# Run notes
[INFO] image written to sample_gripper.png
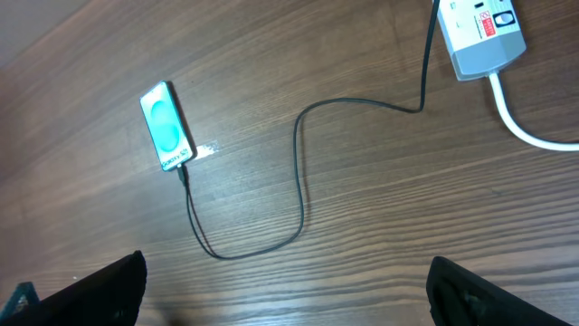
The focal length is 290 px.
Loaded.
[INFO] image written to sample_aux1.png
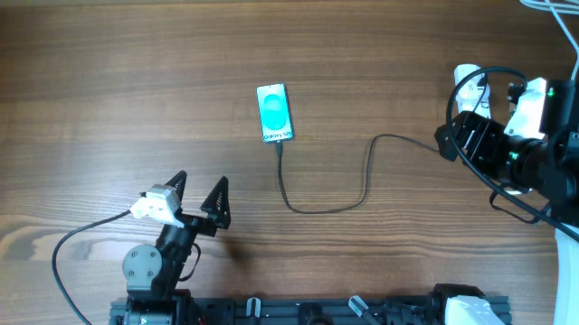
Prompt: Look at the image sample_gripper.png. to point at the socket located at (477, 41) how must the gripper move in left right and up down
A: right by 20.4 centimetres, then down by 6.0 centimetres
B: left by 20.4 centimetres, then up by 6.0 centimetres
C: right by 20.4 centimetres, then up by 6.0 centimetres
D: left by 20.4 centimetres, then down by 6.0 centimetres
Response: C: right by 20.4 centimetres, then up by 6.0 centimetres

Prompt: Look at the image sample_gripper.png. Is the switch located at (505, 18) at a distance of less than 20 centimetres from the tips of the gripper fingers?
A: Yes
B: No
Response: B: No

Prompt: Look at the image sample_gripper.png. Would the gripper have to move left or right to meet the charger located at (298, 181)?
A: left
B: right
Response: B: right

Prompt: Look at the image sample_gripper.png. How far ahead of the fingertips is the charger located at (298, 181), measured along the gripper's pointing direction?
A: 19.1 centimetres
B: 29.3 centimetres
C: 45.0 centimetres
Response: B: 29.3 centimetres

